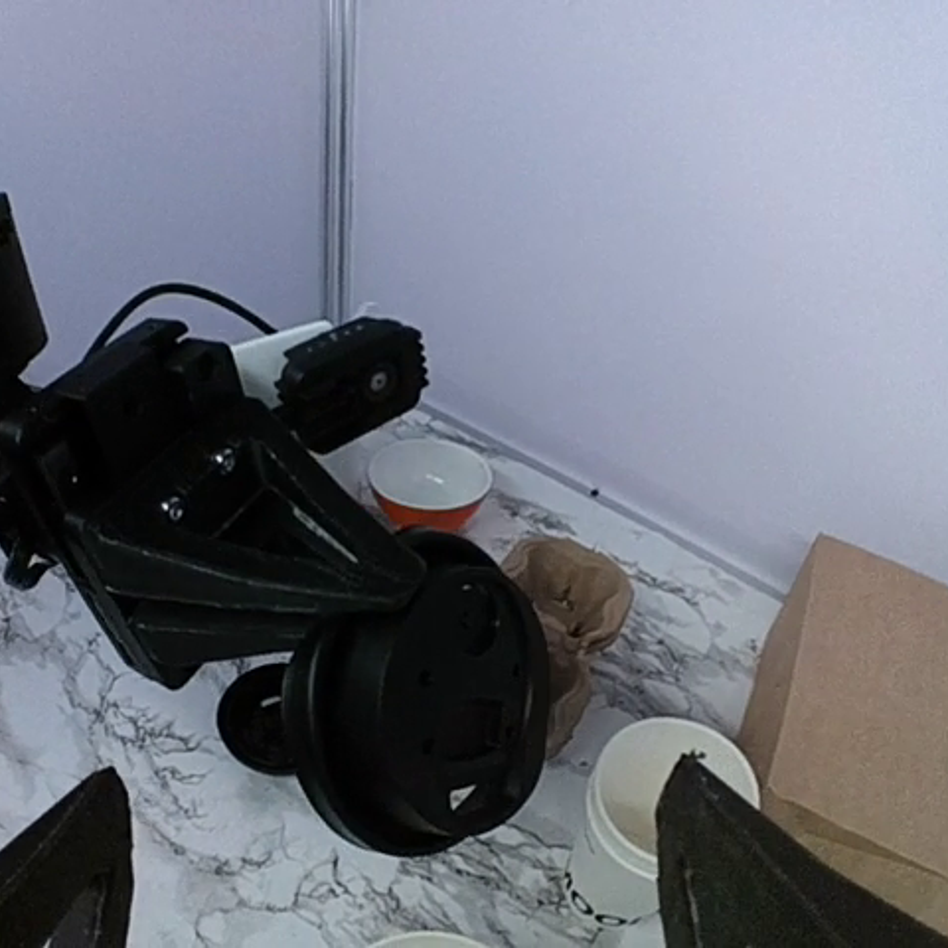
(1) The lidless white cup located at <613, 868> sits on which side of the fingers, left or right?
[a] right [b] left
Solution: a
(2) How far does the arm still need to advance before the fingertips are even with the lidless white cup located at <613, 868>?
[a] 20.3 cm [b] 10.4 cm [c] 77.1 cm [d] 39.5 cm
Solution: b
